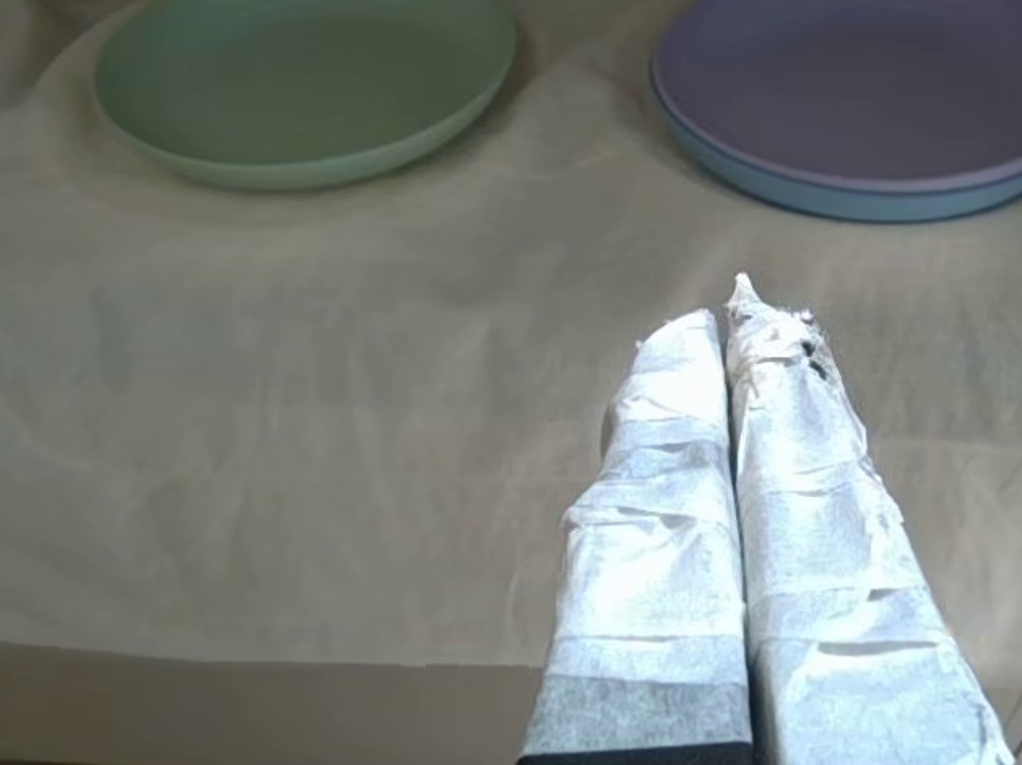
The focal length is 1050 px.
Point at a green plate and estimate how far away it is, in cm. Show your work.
Pixel: (312, 62)
Edge pixels: (96, 94), (514, 47)
Apparent size = √((514 − 96)² + (94 − 47)²) = 421 px
Physical size ≈ 19.1 cm
Depth = focal length × physical size ÷ apparent size = 1050 × 19.1 ÷ 421 = 47.6 cm
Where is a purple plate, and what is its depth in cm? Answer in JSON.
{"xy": [874, 70], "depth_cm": 48.9}
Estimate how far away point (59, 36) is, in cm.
52.5
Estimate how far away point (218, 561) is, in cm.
49.0
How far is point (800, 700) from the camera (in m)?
0.076
